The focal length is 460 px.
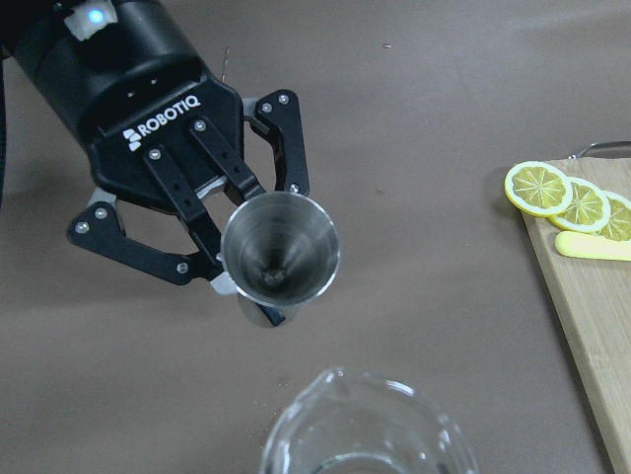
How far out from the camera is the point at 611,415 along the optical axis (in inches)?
13.42

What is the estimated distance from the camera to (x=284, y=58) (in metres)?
0.49

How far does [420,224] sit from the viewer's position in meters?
0.42

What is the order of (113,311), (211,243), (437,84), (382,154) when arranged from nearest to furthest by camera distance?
(211,243) → (113,311) → (382,154) → (437,84)

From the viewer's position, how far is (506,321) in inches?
15.15

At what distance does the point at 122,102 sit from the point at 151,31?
34 millimetres

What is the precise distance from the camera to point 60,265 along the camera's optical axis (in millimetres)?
380

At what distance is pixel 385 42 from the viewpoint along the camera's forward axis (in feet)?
1.68

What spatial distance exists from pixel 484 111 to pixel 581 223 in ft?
0.51

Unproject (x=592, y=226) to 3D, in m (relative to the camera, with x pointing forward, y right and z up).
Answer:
(0.397, 0.240, 0.008)

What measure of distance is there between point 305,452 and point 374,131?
300 millimetres

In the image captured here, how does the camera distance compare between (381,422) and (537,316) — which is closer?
(381,422)

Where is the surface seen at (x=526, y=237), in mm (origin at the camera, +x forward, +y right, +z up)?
(420, 194, -2)

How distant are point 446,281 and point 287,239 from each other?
229 millimetres

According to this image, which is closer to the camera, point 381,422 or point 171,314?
point 381,422

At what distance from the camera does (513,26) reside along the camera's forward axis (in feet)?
1.77

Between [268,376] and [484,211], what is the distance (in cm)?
24.7

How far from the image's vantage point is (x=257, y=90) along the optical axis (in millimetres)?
473

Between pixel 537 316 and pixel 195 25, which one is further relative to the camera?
pixel 195 25

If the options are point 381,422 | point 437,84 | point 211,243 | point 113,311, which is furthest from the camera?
point 437,84

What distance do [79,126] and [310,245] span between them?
11.7 centimetres

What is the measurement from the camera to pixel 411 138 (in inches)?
18.08

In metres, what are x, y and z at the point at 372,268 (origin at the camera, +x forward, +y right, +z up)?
(0.398, 0.048, -0.028)
